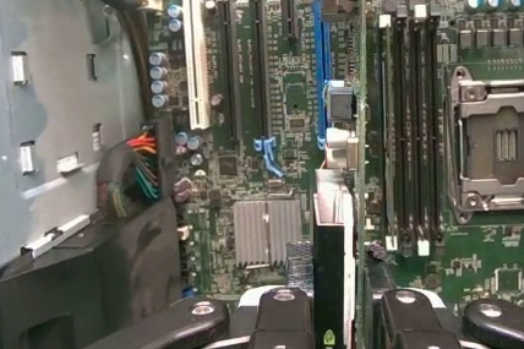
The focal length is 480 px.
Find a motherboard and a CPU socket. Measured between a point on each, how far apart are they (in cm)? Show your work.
Motherboard: at (503, 53), depth ≈ 30.6 cm
CPU socket: at (503, 134), depth ≈ 30.9 cm
Difference in the image plane ≈ 5.2 cm
Depth difference = 30.9 - 30.6 = 0.3 cm
Distance = √(difference in the image plane² + depth difference²) = √(5.2² + 0.3²) = 5.2 cm
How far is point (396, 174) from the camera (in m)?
0.314
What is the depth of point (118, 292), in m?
0.228
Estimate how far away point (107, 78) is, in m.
0.278
